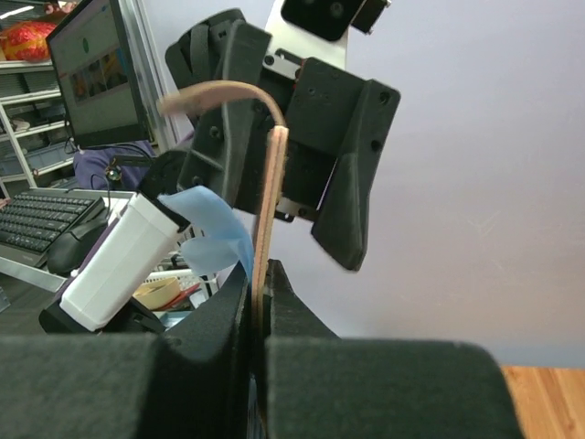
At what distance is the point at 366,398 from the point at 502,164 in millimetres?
641

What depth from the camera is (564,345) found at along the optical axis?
667 millimetres

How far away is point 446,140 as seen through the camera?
1.946 feet

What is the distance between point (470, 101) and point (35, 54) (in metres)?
4.37

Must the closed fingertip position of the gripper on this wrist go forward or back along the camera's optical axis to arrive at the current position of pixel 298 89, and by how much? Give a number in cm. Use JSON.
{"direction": "forward", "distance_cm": 8.0}

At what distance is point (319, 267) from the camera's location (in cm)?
73.1

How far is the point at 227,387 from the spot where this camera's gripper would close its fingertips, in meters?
0.09

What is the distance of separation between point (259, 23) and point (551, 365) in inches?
29.10

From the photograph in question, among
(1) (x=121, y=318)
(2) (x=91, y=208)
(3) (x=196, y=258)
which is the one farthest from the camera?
(2) (x=91, y=208)

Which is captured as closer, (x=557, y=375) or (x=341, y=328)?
(x=557, y=375)

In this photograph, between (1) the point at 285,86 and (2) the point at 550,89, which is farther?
(2) the point at 550,89

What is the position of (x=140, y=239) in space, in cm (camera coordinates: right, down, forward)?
(-14.1, 1.8, 35.9)

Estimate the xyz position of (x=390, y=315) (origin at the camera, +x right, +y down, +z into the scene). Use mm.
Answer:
(181, 176, 732)

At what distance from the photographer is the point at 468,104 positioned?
567 mm

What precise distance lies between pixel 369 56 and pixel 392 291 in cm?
39.7

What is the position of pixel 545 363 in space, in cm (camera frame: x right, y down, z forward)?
(43.3, 24.7, 68.6)

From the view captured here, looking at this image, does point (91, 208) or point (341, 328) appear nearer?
point (91, 208)

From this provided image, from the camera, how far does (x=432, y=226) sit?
2.129 ft

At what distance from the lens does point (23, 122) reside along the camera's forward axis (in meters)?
3.65

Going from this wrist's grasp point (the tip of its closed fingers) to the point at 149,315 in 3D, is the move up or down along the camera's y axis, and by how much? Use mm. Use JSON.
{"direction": "down", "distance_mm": 103}

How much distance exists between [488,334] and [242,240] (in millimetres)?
694

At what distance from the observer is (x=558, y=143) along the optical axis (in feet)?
1.84

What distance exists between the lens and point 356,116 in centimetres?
22.9

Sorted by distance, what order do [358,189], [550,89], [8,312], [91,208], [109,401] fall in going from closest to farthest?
[109,401] → [358,189] → [550,89] → [91,208] → [8,312]

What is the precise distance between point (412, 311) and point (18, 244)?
26.47 inches

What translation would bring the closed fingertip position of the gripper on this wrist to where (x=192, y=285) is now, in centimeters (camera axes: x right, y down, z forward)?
(-23.4, 14.4, 81.0)

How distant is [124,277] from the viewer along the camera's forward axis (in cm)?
38.1
